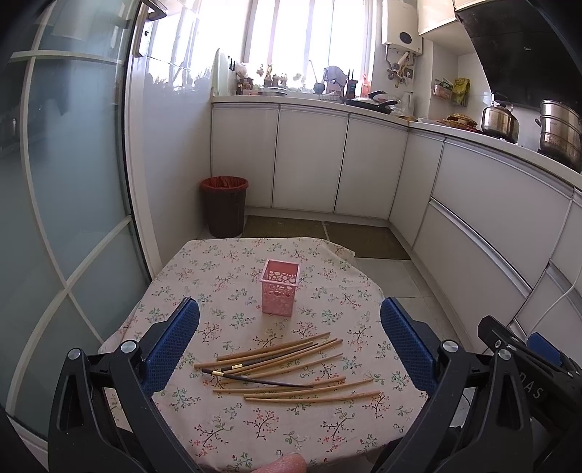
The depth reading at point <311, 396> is 31.7 centimeters.
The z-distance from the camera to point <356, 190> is 135.5 centimeters.
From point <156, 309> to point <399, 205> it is 137.5 centimeters.
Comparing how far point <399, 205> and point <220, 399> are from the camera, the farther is point <399, 205>.
